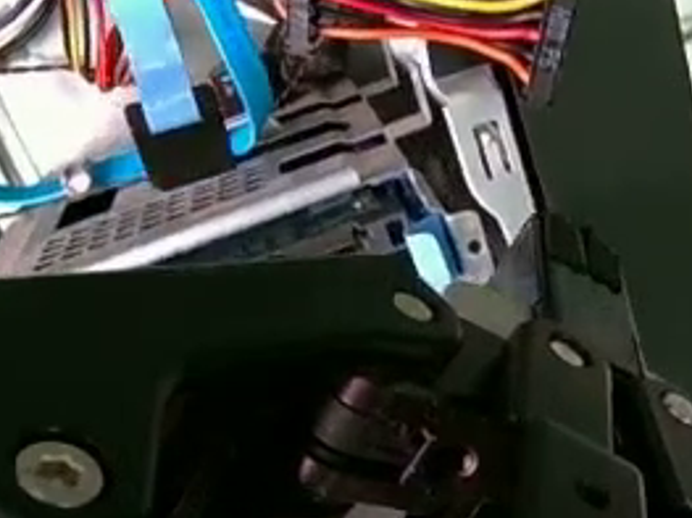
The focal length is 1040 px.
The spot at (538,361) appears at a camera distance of 0.12 m.
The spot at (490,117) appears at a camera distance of 0.21 m.
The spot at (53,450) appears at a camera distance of 0.08 m.
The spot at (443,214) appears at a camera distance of 0.23 m.
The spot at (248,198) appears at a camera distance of 0.24 m.
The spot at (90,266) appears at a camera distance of 0.23 m.
